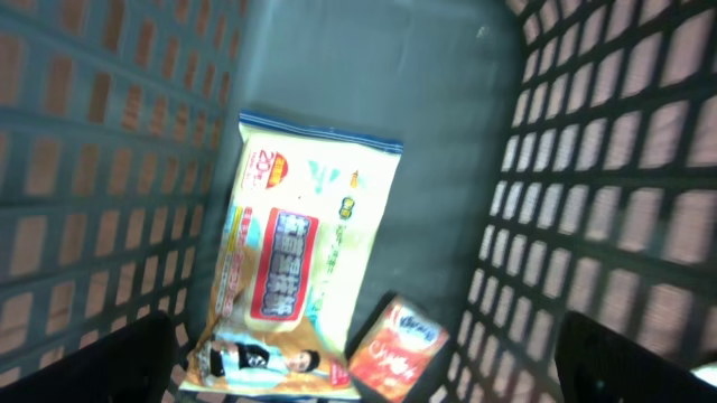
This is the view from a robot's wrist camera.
[INFO] the packet located at (315, 172) left/right of gripper: left
[INFO] the basket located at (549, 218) distance (gripper tips): 6.8 inches
[INFO] the packet located at (315, 172) distance from lens: 11.7 inches
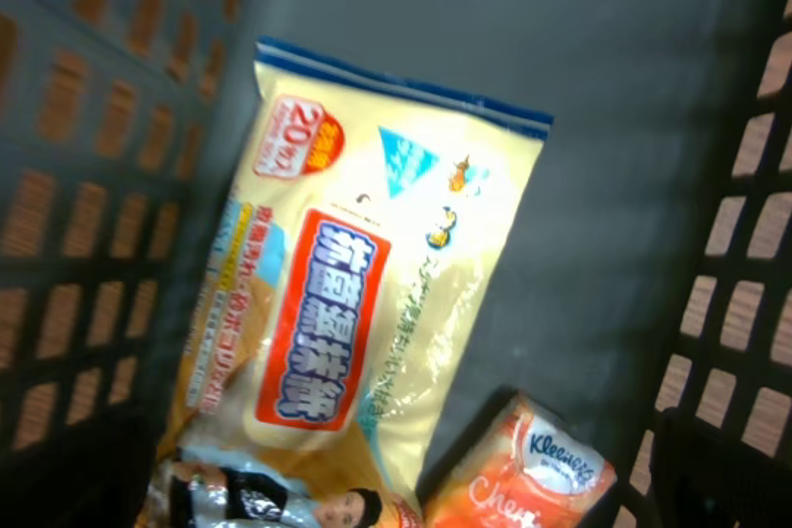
[INFO] the packet located at (387, 162) distance (gripper tips): 5.4 inches
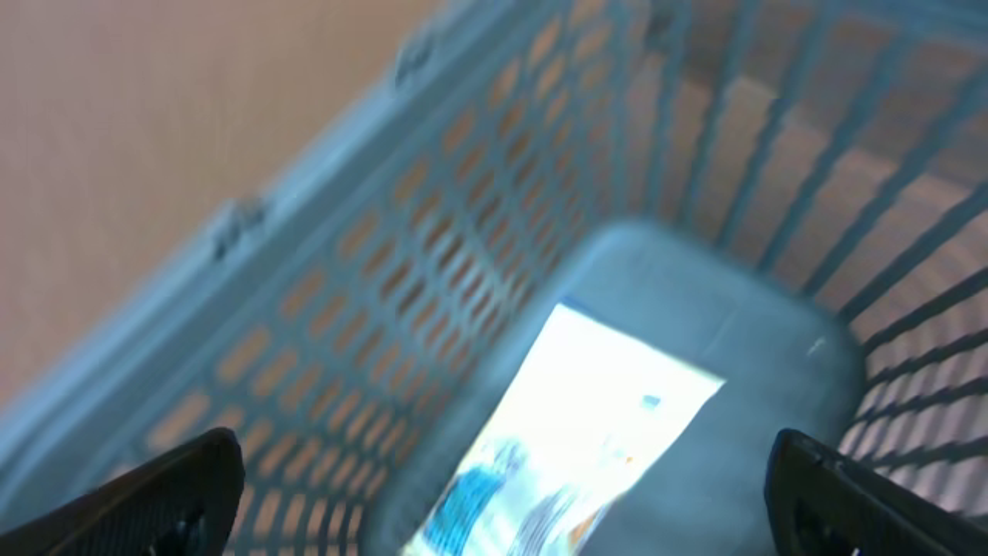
[INFO] the basket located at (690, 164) distance (gripper tips): 11.7 inches
